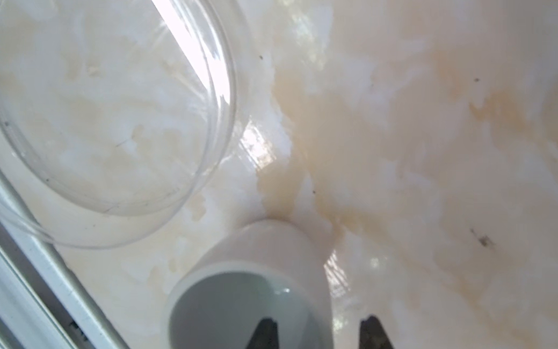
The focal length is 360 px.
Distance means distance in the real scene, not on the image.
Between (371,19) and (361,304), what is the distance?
0.090 metres

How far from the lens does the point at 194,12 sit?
0.354 ft

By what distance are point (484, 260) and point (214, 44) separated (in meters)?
0.108

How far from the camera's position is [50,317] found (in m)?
0.162

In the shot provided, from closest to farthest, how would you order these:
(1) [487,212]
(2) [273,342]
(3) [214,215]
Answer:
(2) [273,342] → (1) [487,212] → (3) [214,215]

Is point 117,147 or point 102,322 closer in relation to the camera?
point 117,147

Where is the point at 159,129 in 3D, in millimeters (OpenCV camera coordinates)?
(-39, -15, 123)

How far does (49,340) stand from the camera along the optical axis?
165 millimetres

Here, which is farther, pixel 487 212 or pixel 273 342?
pixel 487 212

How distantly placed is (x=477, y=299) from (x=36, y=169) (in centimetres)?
16.0

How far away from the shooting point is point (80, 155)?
133 millimetres

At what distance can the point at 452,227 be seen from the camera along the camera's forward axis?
0.113 meters

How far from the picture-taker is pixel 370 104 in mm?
106

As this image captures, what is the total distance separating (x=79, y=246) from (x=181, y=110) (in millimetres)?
67

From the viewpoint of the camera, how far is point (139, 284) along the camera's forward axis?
0.147 m

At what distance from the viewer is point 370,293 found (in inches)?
5.02

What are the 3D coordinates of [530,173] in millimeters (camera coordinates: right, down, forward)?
(77, 0, 102)

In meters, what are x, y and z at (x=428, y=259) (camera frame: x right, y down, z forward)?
(0.050, 0.026, 0.119)

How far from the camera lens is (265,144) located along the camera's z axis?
4.62 inches

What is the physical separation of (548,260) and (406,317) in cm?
4.9

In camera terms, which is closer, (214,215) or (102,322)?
(214,215)

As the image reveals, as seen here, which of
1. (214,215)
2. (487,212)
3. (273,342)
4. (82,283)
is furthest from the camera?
(82,283)

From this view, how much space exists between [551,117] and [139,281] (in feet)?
0.489
